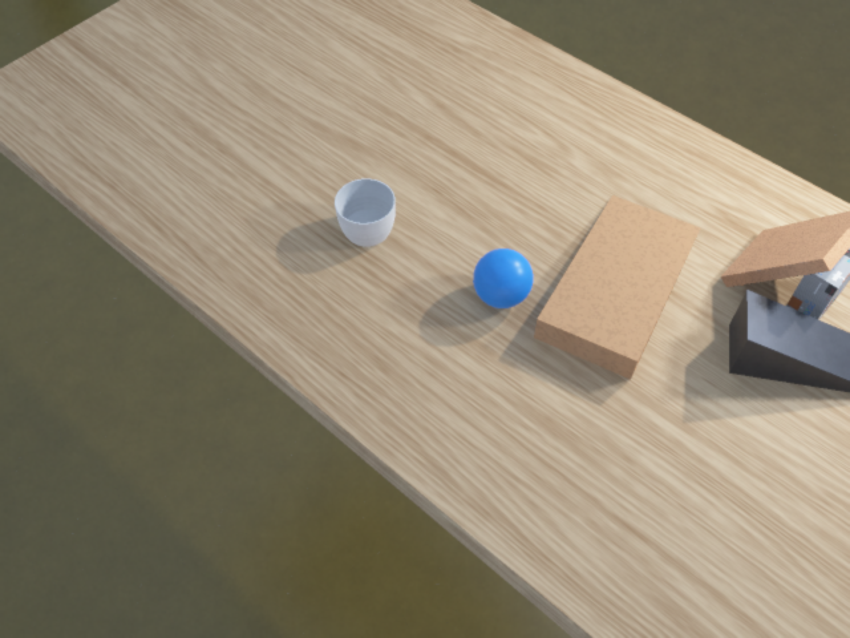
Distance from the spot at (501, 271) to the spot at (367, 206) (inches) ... 7.3 inches
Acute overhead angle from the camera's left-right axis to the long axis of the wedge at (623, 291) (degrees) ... 62 deg
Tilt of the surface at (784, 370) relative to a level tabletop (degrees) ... 90 deg
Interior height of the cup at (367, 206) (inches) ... 1.5 inches
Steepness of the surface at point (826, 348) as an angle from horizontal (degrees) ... 21 deg
